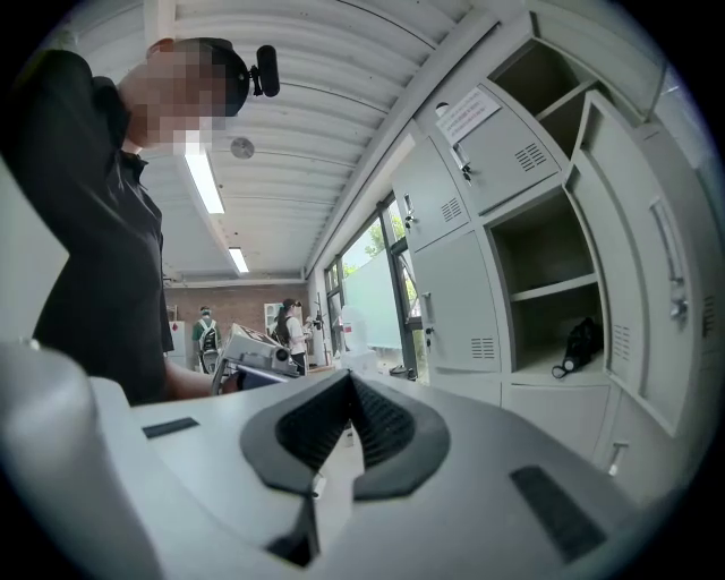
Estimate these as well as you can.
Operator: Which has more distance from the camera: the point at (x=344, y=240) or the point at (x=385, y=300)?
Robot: point at (x=344, y=240)
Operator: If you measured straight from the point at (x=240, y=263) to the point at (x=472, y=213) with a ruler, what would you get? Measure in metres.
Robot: 3.98
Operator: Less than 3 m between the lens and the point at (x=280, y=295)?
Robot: No
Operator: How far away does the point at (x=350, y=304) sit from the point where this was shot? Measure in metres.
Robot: 3.27
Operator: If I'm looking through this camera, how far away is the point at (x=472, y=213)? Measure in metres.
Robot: 0.46
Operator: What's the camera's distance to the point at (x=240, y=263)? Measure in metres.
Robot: 3.21
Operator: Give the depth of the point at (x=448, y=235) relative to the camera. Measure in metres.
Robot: 0.55
